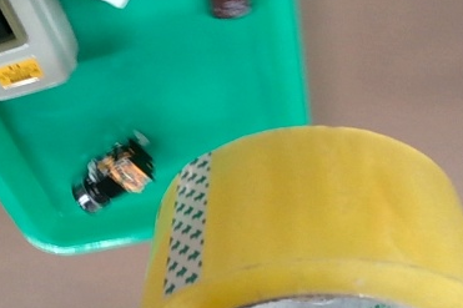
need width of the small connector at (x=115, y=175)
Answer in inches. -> About 1.4 in, judging by the image.
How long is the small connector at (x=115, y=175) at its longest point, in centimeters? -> I'd put the small connector at (x=115, y=175) at 7.3 cm.
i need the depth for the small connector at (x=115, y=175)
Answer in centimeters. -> 39.7 cm, roughly.
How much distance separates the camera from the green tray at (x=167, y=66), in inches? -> Maybe 14.4 in.
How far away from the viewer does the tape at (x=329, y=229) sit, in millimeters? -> Close to 111 mm.
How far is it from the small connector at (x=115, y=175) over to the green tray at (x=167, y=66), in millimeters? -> They're about 99 mm apart.
